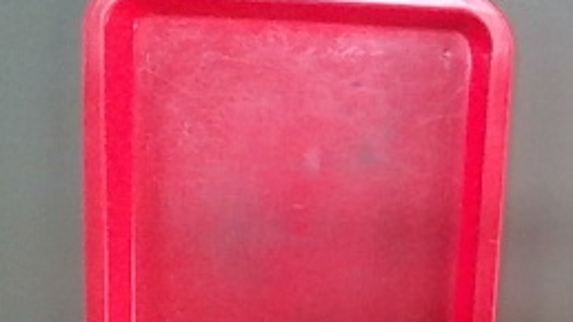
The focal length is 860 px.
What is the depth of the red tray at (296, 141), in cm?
55.0
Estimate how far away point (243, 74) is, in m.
0.559
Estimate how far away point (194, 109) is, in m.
0.562
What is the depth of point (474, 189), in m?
0.561
